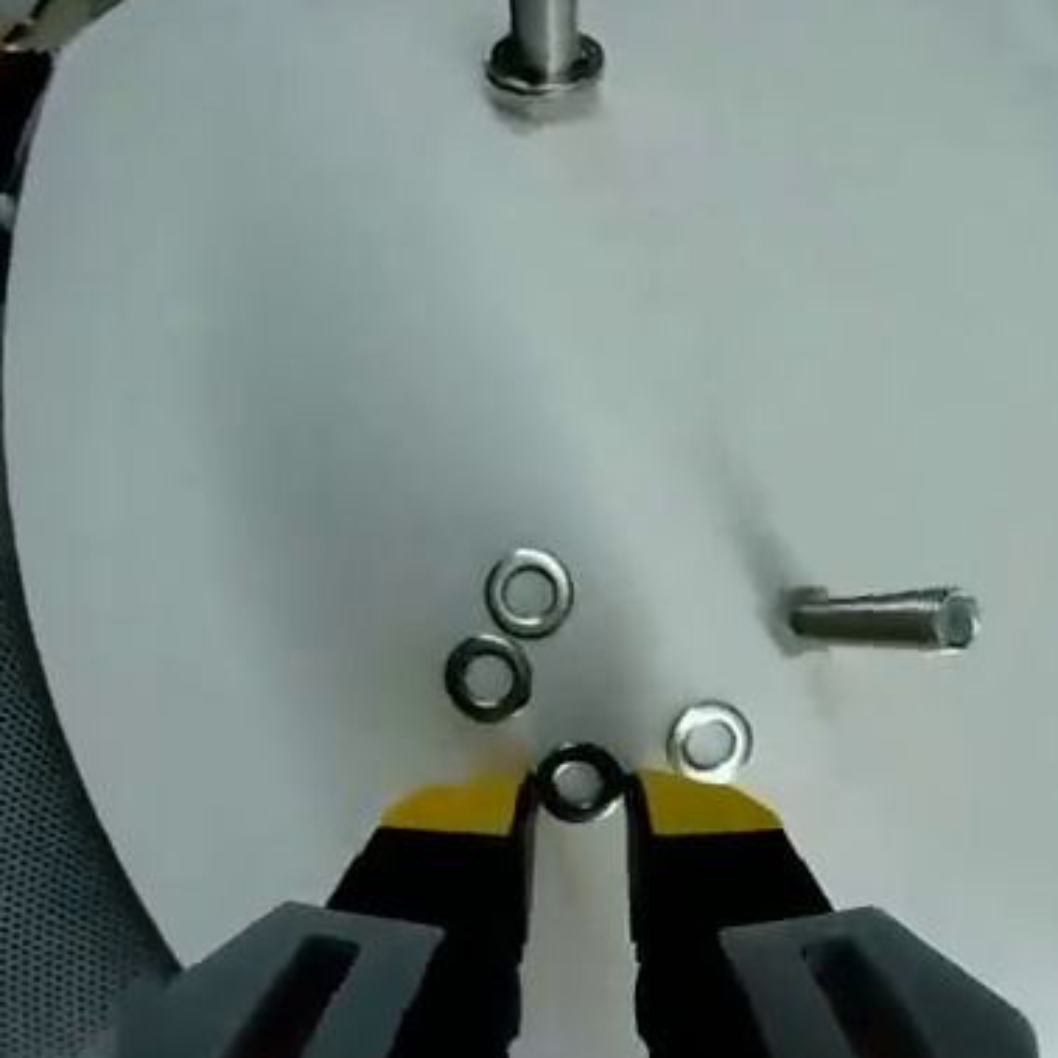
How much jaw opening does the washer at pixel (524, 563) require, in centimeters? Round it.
Measured across, the washer at pixel (524, 563) comes to 2 centimeters.
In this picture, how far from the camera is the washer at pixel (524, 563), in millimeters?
In this image, the depth of the washer at pixel (524, 563) is roughly 126 millimeters.
